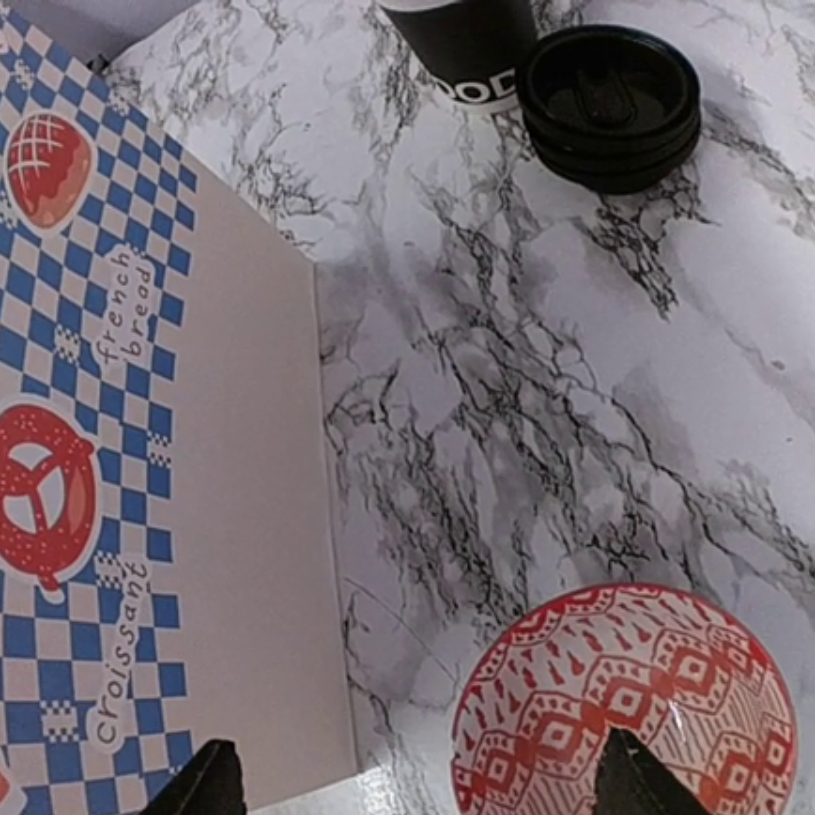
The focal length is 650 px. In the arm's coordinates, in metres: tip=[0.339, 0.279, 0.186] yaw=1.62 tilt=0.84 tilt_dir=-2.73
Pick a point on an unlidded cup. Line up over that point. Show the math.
Unlidded cup: pixel (472, 46)
Going straight down, the gripper lands at: (565, 698)
Gap right in the image ≈ -0.009 m
Gap up in the image ≈ 0.305 m
Image right, in the arm's axes = (cos(yaw), sin(yaw)) = (cos(1.62), sin(1.62)) = (-0.049, 0.999)
Image up, in the arm's axes = (-sin(yaw), cos(yaw)) = (-0.999, -0.049)
Move = gap right × image right + gap up × image up = -0.009 × (-0.049, 0.999) + 0.305 × (-0.999, -0.049) = (-0.304, -0.024) m
Target = tip + move = (0.339, 0.279) + (-0.304, -0.024) = (0.035, 0.255) m
Length of the move = √((-0.304)² + (-0.024)²) = 0.305 m
Lined up to begin with (within 0.02 m)? 0.305 ≥ 0.02, so no
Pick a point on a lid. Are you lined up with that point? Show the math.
Lid: pixel (609, 94)
Going straight down, the gripper lands at: (565, 698)
Gap right in the image ≈ 0.053 m
Gap up in the image ≈ 0.274 m
Image right, in the arm's axes = (cos(yaw), sin(yaw)) = (cos(1.62), sin(1.62)) = (-0.049, 0.999)
Image up, in the arm's axes = (-sin(yaw), cos(yaw)) = (-0.999, -0.049)
Move = gap right × image right + gap up × image up = 0.053 × (-0.049, 0.999) + 0.274 × (-0.999, -0.049) = (-0.276, 0.040) m
Target = tip + move = (0.339, 0.279) + (-0.276, 0.040) = (0.063, 0.319) m
Length of the move = √((-0.276)² + 0.040²) = 0.279 m
Lined up (within 0.02 m)? 0.279 ≥ 0.02, so no
